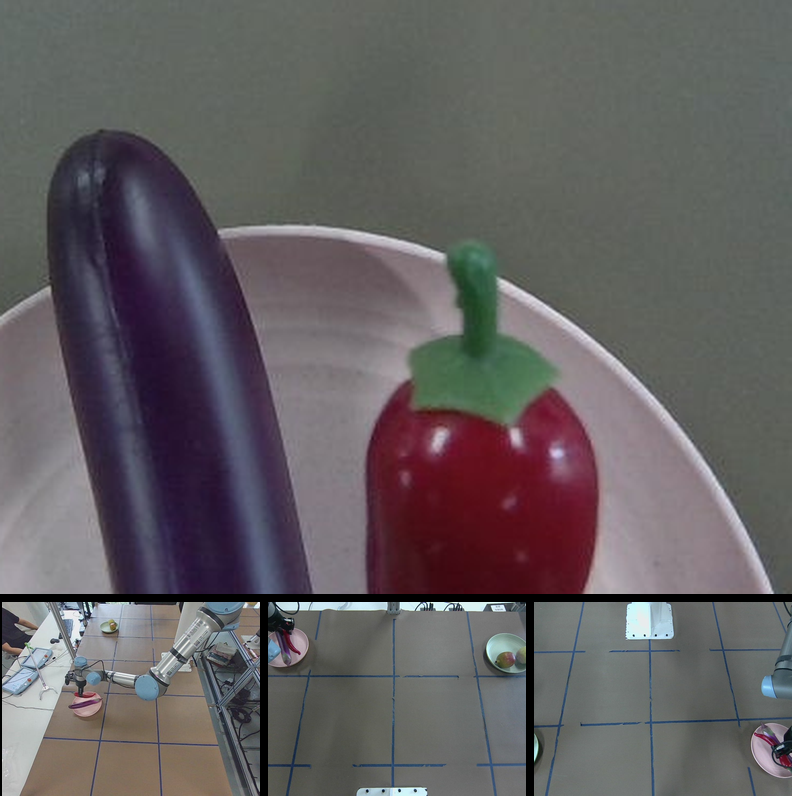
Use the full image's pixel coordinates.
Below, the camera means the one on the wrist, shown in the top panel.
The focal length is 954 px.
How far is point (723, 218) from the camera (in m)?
0.252
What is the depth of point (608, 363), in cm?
21.4
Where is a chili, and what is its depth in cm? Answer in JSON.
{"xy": [480, 490], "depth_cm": 14.0}
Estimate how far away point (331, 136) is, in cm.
26.6
